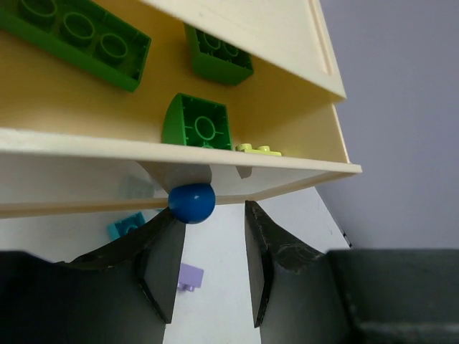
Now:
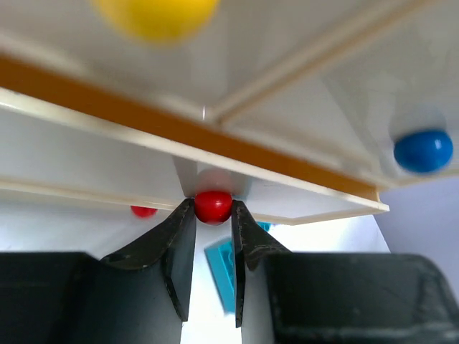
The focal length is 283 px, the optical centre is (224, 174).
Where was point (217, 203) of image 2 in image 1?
moved
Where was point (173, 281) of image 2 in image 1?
on the gripper
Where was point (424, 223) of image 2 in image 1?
[366, 196]
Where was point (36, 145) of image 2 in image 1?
out of view
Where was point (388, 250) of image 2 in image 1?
[333, 224]
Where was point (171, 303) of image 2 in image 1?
on the gripper
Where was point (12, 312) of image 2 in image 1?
on the gripper
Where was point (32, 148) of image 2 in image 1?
out of view
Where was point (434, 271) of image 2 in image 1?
on the gripper
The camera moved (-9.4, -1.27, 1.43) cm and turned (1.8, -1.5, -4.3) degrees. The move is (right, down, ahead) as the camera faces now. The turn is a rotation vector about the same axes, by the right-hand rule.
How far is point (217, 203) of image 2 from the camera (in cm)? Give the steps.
Same point in image 1: it moved, so can't triangulate
Depth ≈ 13.0 cm
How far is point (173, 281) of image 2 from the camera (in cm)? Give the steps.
Same point in image 1: it moves with the camera, so can't triangulate
Depth ≈ 7.7 cm
